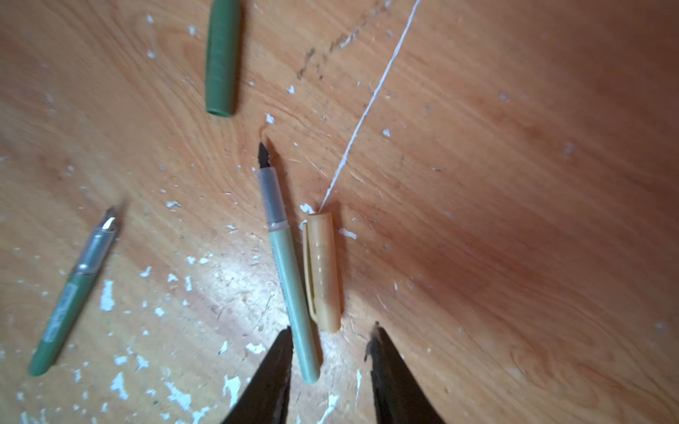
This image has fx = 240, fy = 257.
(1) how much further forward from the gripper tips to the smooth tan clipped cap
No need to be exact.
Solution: I'd say 3 cm.
